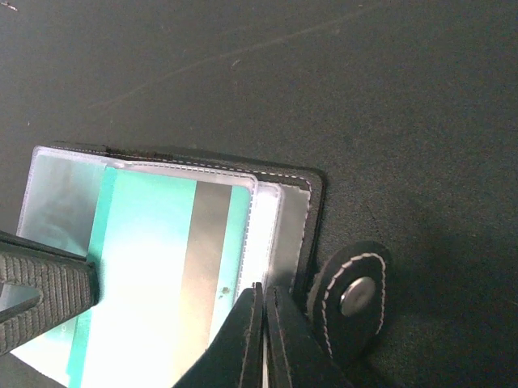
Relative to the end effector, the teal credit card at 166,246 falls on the left.
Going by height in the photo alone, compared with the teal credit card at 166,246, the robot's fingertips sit lower.
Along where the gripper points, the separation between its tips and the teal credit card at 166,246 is 16 mm.
